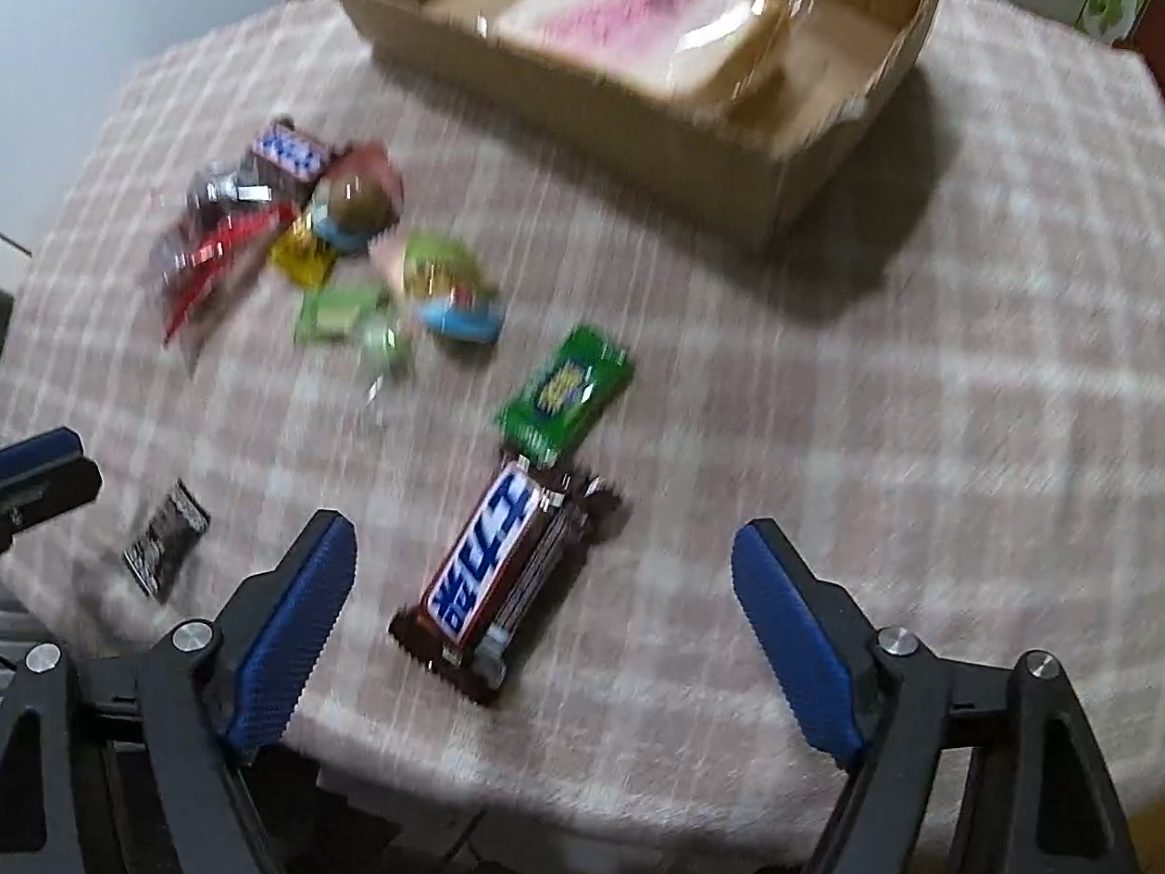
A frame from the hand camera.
**Hey, the place where the green packet at (563, 397) is: how would the brown chocolate bar at (532, 518) have to move to get there, in the camera's left/right, up/down and forward/back?**
Right by 10mm, then up by 33mm, then forward by 25mm

**Given a maximum jaw aperture of 14mm, is the green packet at (563, 397) too wide to be grasped between the jaws? True or false?**
True

